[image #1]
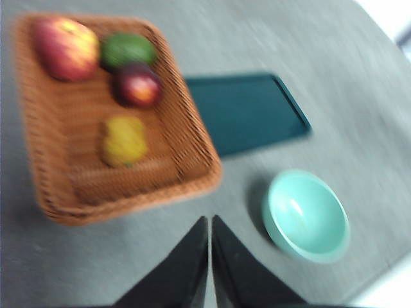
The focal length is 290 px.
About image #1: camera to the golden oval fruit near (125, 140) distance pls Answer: approximately 13.3 inches
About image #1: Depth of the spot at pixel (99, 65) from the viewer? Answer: approximately 17.0 inches
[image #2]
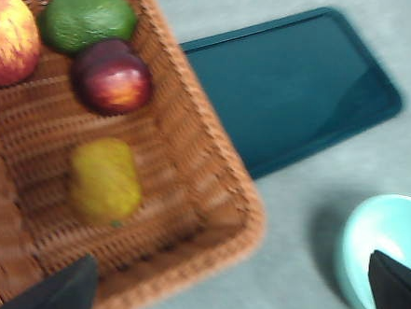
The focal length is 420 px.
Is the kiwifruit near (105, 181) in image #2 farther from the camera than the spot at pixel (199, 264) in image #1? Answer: yes
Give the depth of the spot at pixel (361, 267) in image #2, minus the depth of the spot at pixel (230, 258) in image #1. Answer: 11.8 inches
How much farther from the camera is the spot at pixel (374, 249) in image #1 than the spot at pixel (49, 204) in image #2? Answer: 4.8 inches
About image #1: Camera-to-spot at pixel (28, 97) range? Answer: approximately 12.4 inches
